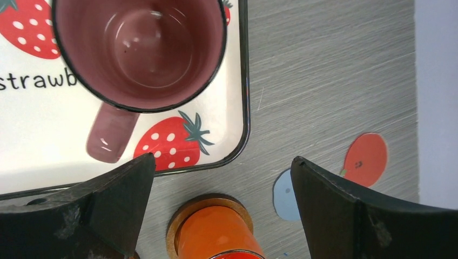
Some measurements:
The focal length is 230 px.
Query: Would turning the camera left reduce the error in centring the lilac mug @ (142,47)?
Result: yes
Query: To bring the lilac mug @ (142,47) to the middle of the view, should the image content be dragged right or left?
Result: right
